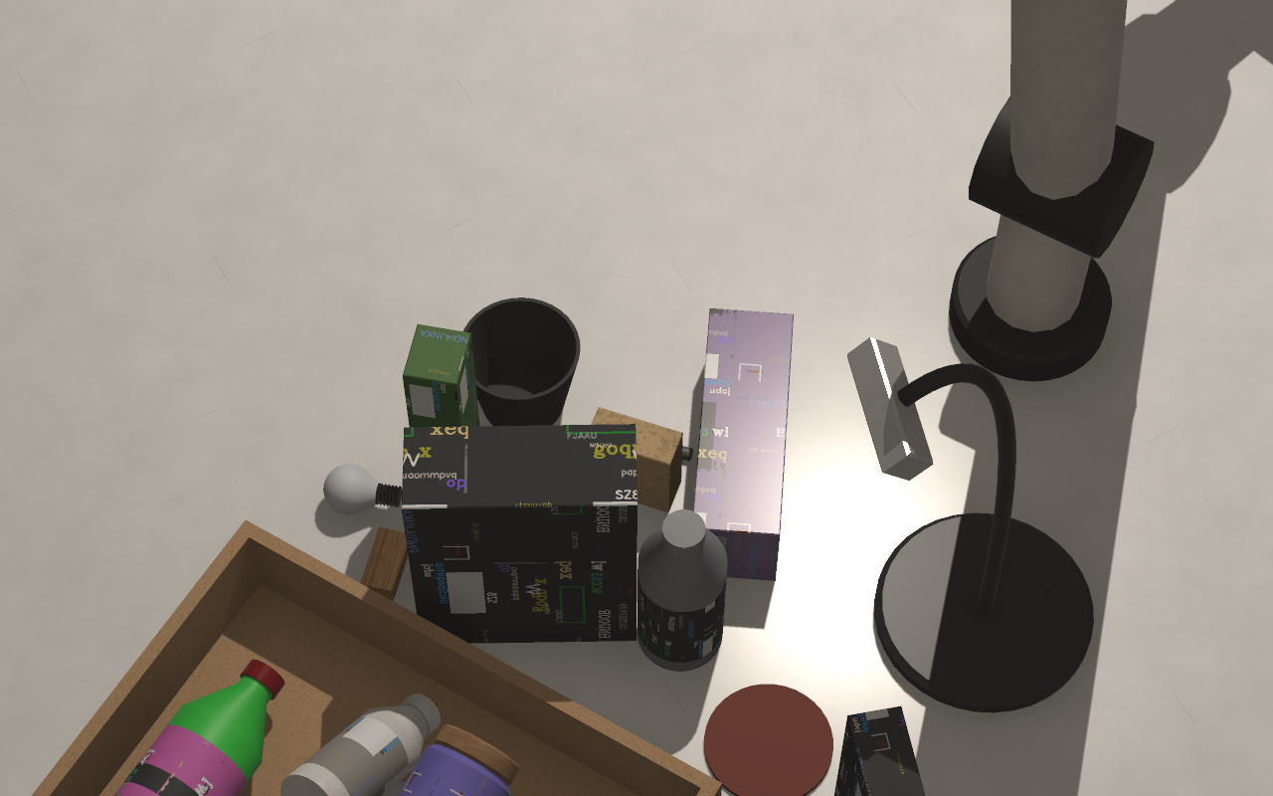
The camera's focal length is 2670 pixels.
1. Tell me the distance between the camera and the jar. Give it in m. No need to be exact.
1.8
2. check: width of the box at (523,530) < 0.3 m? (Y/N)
Y.
